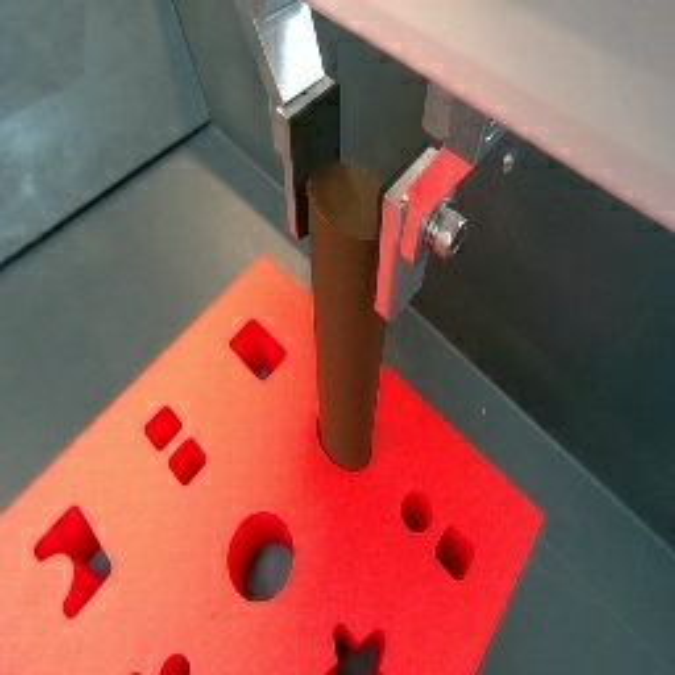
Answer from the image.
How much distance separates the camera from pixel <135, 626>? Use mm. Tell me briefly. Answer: The depth of pixel <135, 626> is 206 millimeters.
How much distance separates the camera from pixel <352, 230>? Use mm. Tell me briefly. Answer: The depth of pixel <352, 230> is 132 millimeters.
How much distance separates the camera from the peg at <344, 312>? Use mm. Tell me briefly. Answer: The depth of the peg at <344, 312> is 154 millimeters.
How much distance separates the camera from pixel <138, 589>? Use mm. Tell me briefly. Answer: The depth of pixel <138, 589> is 213 millimeters.
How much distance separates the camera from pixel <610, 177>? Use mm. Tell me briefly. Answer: The depth of pixel <610, 177> is 63 millimeters.
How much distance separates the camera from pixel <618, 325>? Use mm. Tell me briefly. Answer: The depth of pixel <618, 325> is 251 millimeters.
